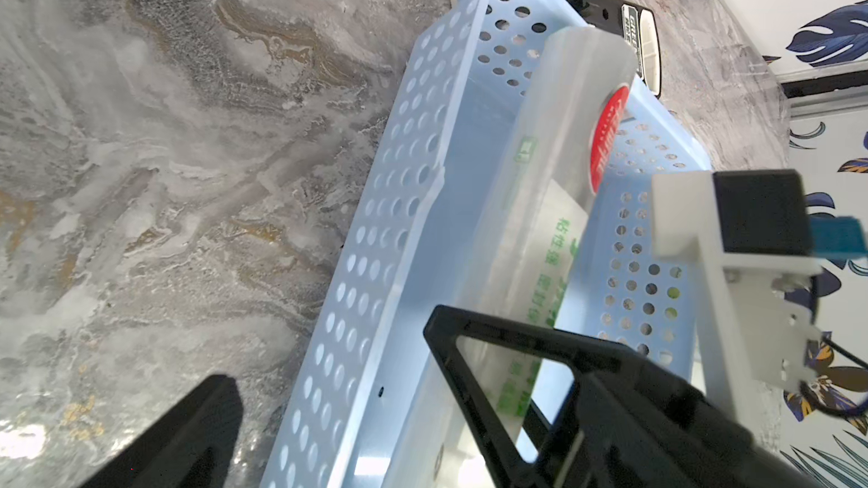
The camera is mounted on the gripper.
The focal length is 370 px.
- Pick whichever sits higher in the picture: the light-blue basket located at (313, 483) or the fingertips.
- The fingertips.
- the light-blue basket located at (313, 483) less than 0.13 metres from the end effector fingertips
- Yep.
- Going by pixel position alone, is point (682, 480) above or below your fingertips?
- Below.
